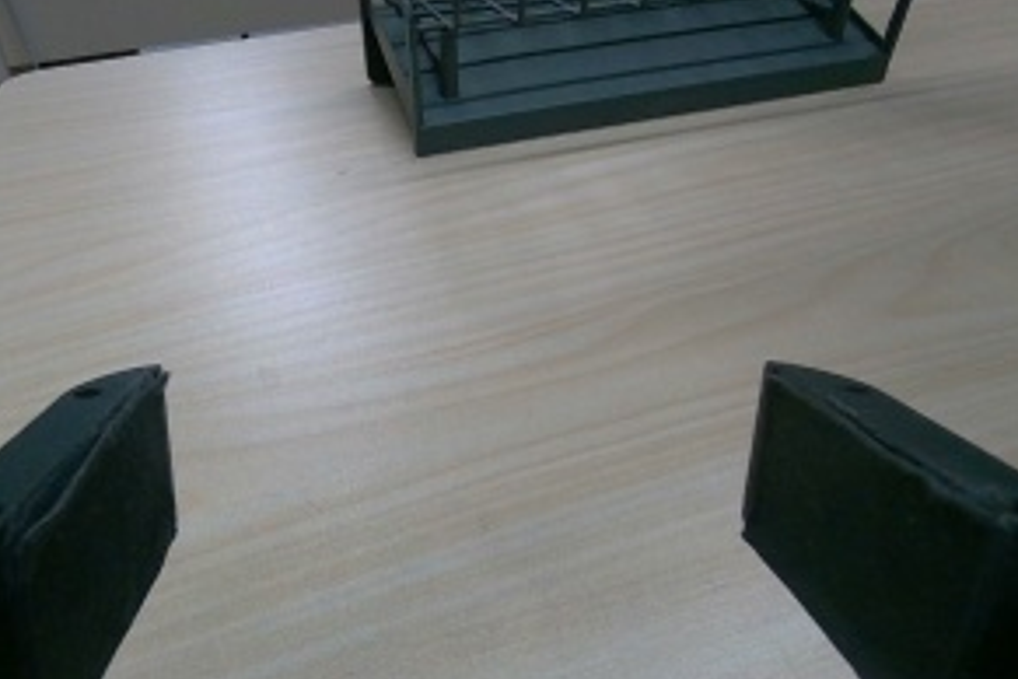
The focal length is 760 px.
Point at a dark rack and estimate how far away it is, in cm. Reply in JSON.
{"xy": [641, 36], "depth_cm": 34.7}
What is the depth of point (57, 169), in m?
0.336
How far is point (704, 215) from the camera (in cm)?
27.4
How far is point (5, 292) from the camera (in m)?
0.261
